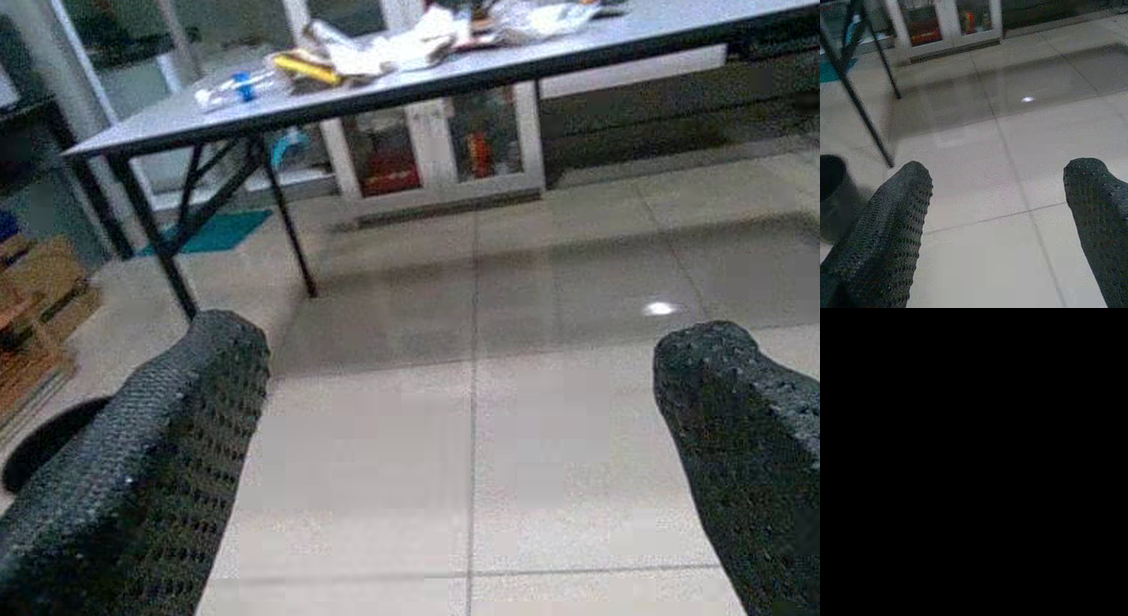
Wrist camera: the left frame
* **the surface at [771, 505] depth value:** 2.8 inches.
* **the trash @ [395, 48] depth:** 37.3 inches.
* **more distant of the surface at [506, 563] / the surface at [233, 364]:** The surface at [506, 563].
